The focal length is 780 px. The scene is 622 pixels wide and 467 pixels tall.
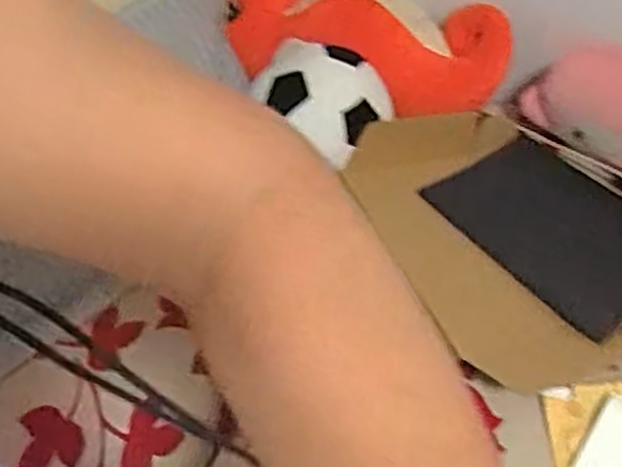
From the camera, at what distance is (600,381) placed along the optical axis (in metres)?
0.960

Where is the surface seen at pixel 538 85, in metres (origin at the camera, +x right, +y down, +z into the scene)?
(0.361, -0.233, 1.178)

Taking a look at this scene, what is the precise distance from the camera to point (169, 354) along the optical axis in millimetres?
1089

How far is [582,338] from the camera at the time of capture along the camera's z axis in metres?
0.994

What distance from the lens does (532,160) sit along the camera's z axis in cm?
126.7

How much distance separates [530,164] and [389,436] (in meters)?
1.122

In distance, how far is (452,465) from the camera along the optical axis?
217mm

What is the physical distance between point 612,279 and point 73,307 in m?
0.799

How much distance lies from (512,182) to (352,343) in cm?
112.9

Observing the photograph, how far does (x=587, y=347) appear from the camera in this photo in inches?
38.87

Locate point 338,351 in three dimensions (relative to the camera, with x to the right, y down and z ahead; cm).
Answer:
(0.9, 3.4, 22.9)

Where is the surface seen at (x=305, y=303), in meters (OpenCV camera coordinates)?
(-0.001, 0.021, 0.237)

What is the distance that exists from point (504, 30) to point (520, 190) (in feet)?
0.894

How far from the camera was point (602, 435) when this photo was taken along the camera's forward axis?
92.5 cm

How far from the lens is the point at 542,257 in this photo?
4.224 feet

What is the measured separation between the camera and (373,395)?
22.3 centimetres
